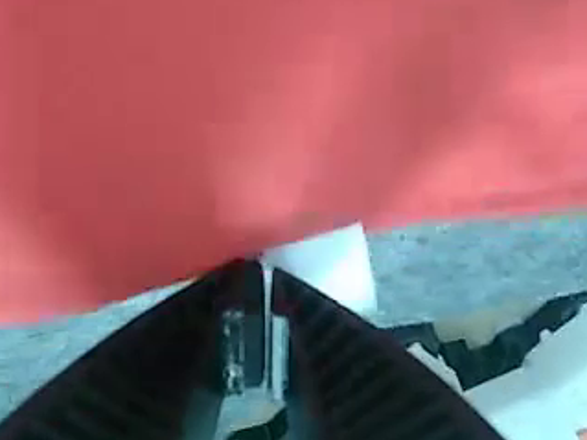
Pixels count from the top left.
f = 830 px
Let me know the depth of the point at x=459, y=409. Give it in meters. approximately 0.100 m
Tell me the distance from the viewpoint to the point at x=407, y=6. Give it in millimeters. approximately 127 mm
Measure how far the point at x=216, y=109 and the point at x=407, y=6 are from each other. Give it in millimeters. approximately 34 mm
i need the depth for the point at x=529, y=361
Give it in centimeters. approximately 22.0 cm
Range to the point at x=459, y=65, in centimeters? approximately 14.0 cm
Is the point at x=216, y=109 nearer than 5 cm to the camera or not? no
